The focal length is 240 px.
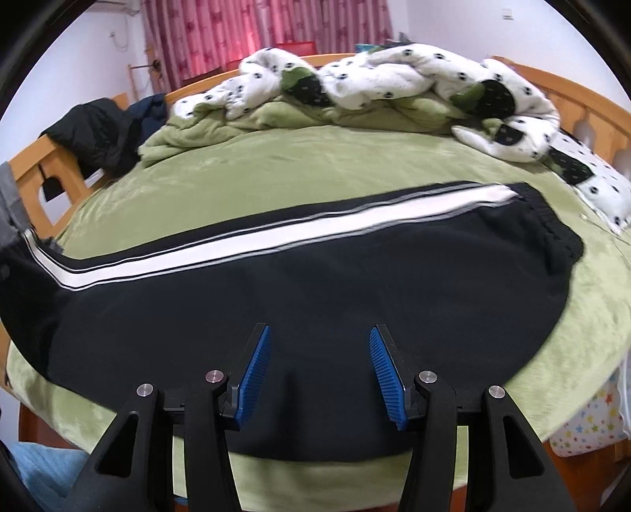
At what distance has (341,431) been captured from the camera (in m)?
0.140

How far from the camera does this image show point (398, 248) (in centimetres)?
24.1

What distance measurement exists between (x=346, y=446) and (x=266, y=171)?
46.4 centimetres

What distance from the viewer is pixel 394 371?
81 millimetres

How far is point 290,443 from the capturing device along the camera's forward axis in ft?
0.451

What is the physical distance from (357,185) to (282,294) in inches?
9.49

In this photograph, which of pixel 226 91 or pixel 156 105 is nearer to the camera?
pixel 226 91

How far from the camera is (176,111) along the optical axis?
71.4 cm

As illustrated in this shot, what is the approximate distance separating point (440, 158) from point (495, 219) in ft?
0.933

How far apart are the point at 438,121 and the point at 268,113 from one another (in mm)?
513

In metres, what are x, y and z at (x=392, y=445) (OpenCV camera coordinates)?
(0.050, 0.123, 0.130)

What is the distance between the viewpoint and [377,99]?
527mm

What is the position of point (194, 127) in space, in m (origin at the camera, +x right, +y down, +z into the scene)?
(-0.432, -0.480, 0.647)

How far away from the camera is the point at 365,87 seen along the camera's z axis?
0.492 m

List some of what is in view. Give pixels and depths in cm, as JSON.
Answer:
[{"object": "crumpled white spotted duvet", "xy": [394, 78], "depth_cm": 46.7}, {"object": "green sheet", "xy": [315, 165], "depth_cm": 44.8}]

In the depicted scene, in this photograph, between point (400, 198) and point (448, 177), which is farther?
point (448, 177)

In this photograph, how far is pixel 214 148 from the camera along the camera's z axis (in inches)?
25.73

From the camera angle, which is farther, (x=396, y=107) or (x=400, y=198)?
(x=396, y=107)
